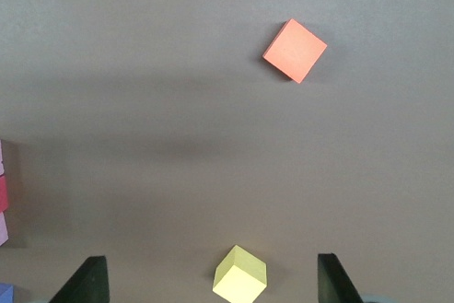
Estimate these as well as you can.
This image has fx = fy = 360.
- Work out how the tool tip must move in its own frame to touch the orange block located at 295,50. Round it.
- right by 9 centimetres, then up by 13 centimetres, then forward by 32 centimetres
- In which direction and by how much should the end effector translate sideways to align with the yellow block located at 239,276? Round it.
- right by 2 centimetres
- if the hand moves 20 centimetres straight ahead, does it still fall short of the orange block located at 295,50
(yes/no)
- yes
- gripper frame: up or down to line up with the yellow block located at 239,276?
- down
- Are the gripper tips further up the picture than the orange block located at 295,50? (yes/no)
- no
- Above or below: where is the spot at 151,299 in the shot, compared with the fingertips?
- below
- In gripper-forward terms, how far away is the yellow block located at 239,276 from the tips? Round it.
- 36 centimetres
